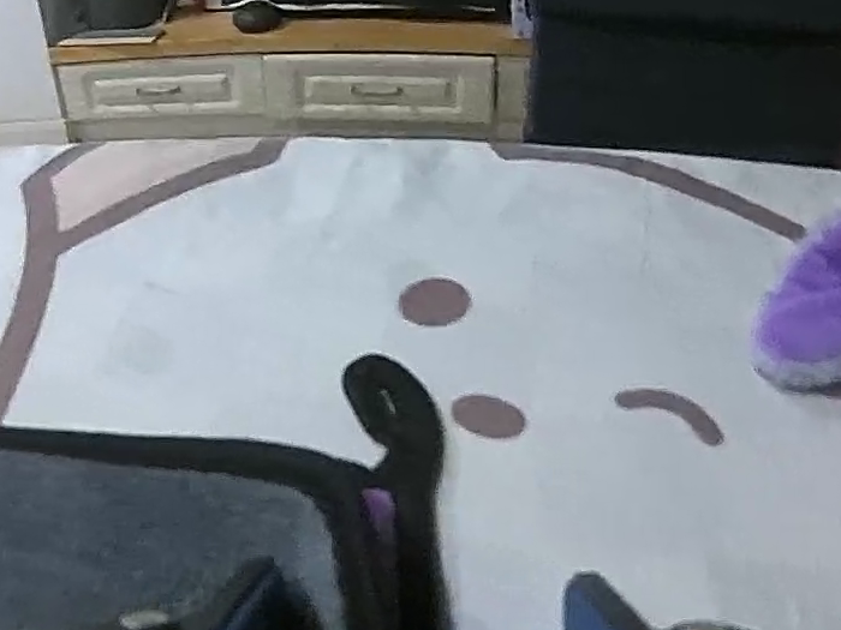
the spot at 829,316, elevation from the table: 15 millimeters.
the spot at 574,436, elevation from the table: 0 millimeters.
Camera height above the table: 149 millimeters.
